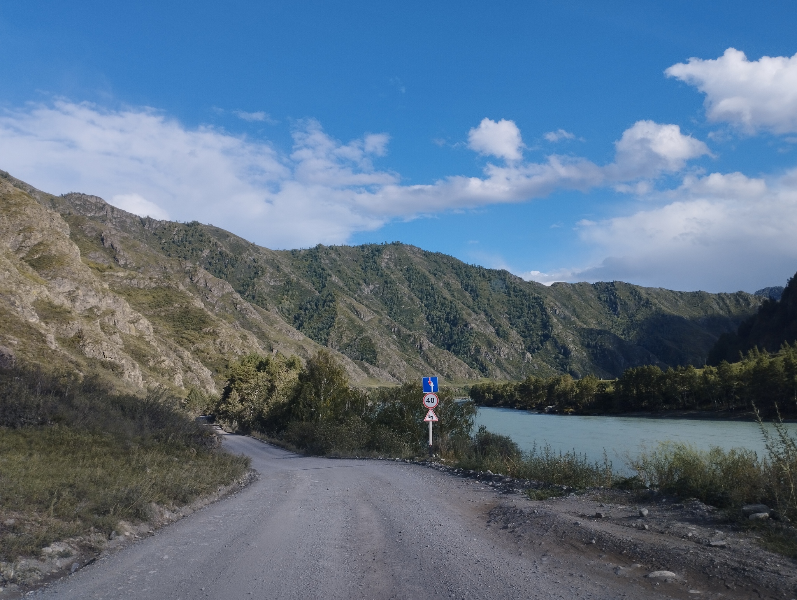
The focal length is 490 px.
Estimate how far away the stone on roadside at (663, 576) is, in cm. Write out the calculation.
Edges: (646, 575), (676, 575)
True span ≈ 29.2 cm
Span in pixels = 676 - 646 = 30 px
Depth = focal length × true span / span in pixels = 490 × 29.2 / 30 = 476.9 cm
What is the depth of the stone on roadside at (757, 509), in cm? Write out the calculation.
Edges: (741, 511), (769, 507)
True span ≈ 36.6 cm
Span in pixels = √((769 - 741)² + (511 - 507)²) = 28 px
Depth = focal length × true span / span in pixels = 490 × 36.6 / 28 = 640.5 cm
